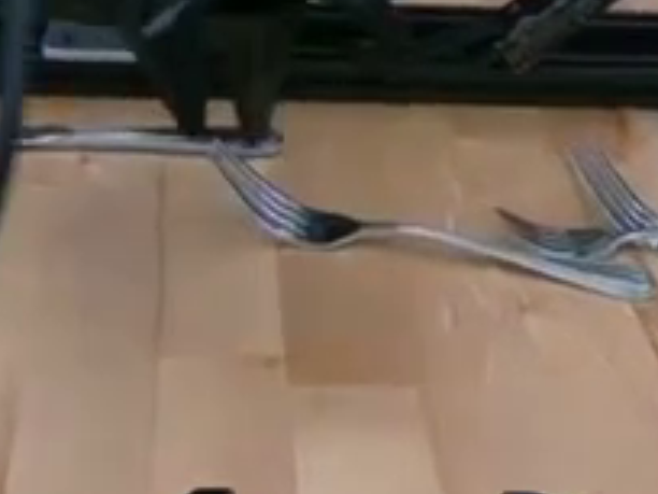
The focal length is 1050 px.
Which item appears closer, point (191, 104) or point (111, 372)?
point (111, 372)

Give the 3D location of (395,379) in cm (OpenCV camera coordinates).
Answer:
(2.3, 4.8, 37.5)

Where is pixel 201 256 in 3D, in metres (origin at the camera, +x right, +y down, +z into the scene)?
(-0.052, 0.004, 0.423)

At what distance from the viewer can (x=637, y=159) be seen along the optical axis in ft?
1.69

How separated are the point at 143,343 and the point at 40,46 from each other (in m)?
0.20

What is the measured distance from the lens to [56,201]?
44.4 cm

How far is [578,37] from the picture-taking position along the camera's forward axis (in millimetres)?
575

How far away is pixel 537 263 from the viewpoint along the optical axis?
43.6cm

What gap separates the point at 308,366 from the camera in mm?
377

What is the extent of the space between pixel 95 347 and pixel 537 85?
0.913 ft

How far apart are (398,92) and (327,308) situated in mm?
168

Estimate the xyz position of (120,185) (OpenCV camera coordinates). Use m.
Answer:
(-0.092, -0.026, 0.458)

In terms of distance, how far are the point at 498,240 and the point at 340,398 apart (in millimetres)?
122

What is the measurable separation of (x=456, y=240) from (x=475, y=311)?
4.3 centimetres

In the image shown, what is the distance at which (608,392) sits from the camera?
38.2 cm

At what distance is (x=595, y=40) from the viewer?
1.883ft

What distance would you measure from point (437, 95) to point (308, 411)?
0.23 meters

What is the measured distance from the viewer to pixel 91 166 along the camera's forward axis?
0.47 meters

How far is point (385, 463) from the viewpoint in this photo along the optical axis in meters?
0.34
